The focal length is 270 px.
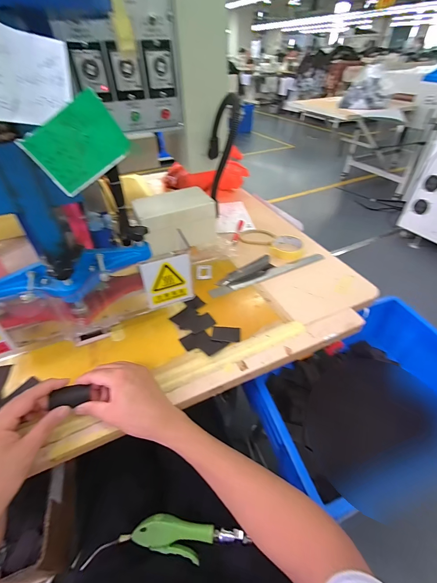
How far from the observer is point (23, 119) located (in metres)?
0.26

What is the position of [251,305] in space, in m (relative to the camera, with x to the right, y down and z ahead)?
(0.071, 0.030, 0.579)

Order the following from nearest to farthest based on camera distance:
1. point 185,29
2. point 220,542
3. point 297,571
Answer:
1. point 297,571
2. point 220,542
3. point 185,29

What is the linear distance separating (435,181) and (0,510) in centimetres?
250.7

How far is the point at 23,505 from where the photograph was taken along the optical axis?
55.7 centimetres

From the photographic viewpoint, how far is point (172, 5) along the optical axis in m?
0.45

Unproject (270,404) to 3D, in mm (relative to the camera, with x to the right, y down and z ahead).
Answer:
(101, 221, 535)

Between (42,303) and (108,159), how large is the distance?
0.26m

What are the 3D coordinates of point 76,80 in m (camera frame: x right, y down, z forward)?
(-0.247, -0.366, 0.457)

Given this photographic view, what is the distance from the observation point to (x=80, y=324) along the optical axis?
0.41 metres

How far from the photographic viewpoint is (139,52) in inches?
18.29

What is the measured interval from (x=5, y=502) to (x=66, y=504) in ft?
1.13

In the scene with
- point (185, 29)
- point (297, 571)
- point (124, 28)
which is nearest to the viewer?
point (124, 28)

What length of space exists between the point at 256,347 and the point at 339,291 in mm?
249

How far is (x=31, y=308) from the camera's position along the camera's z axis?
1.401 feet

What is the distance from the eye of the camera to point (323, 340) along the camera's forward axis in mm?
519

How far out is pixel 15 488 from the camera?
0.33 m

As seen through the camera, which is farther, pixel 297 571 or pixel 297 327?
pixel 297 327

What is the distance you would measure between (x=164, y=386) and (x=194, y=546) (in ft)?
0.80

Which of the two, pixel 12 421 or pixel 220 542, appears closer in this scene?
pixel 12 421

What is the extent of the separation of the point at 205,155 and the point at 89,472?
0.76m

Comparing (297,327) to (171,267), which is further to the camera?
(297,327)

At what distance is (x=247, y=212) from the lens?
910 millimetres
